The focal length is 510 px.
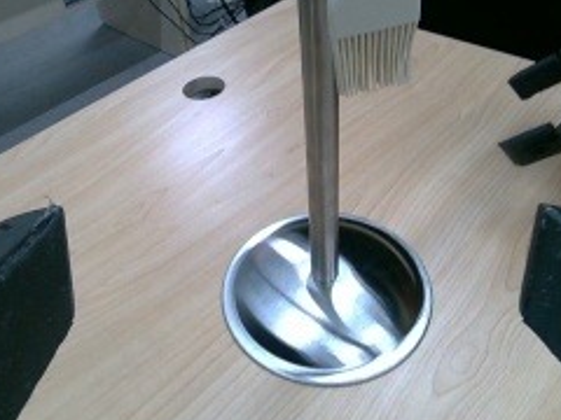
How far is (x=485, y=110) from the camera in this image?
50.9cm

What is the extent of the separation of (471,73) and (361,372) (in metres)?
0.376

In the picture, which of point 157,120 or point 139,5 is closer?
point 157,120

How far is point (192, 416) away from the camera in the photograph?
12.19 inches

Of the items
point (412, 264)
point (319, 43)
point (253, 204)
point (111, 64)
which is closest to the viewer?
point (319, 43)

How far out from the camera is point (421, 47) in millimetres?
607

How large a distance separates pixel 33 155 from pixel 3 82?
1657mm

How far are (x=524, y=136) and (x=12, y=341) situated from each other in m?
0.369

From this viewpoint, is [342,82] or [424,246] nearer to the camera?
[342,82]

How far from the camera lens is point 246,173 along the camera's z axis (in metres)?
0.468

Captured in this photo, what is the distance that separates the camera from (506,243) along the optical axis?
1.282 feet

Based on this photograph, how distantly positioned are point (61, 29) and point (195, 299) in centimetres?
221.8

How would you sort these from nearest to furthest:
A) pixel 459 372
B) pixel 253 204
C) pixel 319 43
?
pixel 319 43, pixel 459 372, pixel 253 204

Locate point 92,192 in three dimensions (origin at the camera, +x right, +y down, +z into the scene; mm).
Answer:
(-177, -16, 462)

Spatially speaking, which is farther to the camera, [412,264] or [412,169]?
[412,169]

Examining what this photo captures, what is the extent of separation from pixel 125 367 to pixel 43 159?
0.894 feet

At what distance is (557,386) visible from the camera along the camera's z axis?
0.314 metres

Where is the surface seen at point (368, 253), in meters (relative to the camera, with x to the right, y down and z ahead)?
(0.065, 0.032, 0.389)

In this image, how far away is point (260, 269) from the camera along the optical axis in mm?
382

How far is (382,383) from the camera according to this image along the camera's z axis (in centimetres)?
31.9

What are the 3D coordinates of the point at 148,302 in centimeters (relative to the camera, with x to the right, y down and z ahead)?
(-9.9, 6.9, 37.2)

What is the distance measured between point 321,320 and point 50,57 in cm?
204.1

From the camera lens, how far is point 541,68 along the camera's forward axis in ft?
1.377
